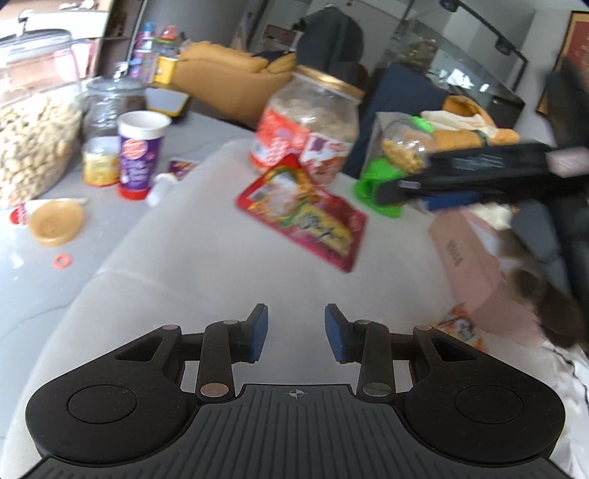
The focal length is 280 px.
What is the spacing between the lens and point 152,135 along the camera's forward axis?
0.32m

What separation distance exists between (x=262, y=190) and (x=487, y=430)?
0.26 m

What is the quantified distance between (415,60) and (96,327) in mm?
1796

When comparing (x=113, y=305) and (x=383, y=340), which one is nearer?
(x=383, y=340)

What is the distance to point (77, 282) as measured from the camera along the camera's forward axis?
0.24m

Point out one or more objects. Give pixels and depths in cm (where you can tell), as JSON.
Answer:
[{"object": "yellow lid", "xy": [55, 221]}, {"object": "big glass jar", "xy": [33, 129]}, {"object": "pink box", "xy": [475, 258], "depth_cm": 27.4}, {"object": "green candy dispenser", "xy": [394, 166], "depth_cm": 35.2}, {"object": "gold-lidded jar", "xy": [309, 129], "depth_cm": 27.7}, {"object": "purple cup", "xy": [142, 155], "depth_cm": 33.0}]

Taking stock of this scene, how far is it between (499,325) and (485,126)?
120.5 centimetres

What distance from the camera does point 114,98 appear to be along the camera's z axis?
1.126 feet

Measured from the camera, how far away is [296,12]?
3858 millimetres

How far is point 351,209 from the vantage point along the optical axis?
298 mm

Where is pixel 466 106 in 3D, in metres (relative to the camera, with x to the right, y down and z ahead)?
(0.942, -0.749, 1.166)

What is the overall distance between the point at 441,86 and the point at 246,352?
72.99 inches

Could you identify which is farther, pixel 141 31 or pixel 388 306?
pixel 141 31

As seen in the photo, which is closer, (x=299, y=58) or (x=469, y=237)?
(x=469, y=237)

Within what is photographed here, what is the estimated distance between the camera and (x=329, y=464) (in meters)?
0.04

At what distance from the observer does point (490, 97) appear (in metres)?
1.39

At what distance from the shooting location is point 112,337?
11.6cm

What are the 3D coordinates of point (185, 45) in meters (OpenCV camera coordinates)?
(-1.349, -2.416, 2.533)
